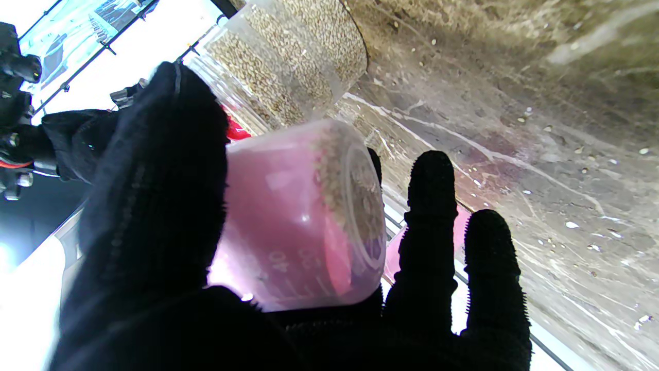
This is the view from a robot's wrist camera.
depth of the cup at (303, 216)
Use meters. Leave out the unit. 0.081
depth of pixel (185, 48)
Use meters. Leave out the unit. 1.631
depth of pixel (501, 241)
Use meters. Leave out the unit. 0.121
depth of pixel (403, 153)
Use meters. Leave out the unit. 0.287
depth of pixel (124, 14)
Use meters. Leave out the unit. 1.632
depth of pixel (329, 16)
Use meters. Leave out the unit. 0.157
